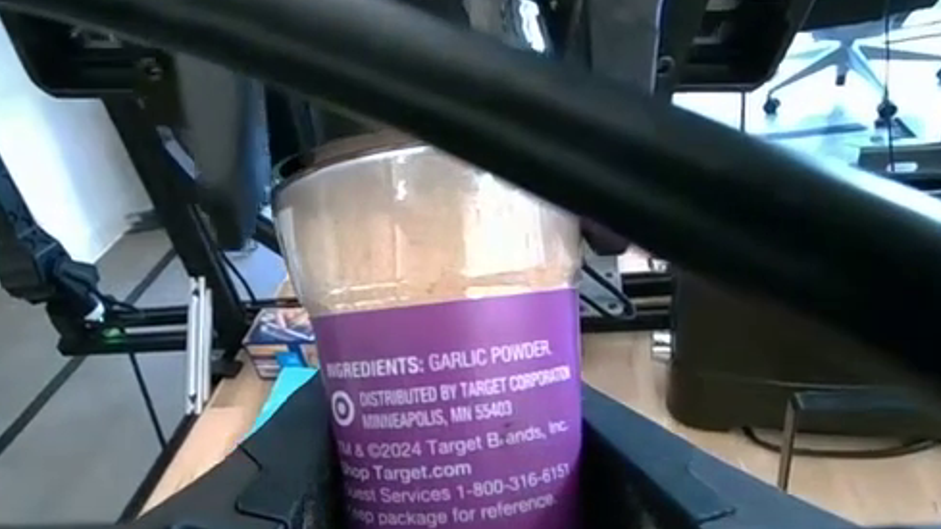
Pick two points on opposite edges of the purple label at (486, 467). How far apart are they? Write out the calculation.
Physical size ≈ 2.9 cm
Opposite edges: (345, 483), (580, 458)
Apparent size = √((580 - 345)² + (483 - 458)²) = 236 px
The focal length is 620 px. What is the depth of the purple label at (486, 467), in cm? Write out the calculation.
Depth = focal length · physical size / apparent size = 620 · 2.9 / 236 = 7.6 cm
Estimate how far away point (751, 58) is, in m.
0.157
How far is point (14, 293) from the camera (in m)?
0.777
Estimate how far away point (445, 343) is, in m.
0.072
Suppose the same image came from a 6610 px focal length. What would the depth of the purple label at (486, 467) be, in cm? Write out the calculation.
Depth = focal length · physical size / apparent size = 6610 · 2.9 / 236 = 81.2 cm
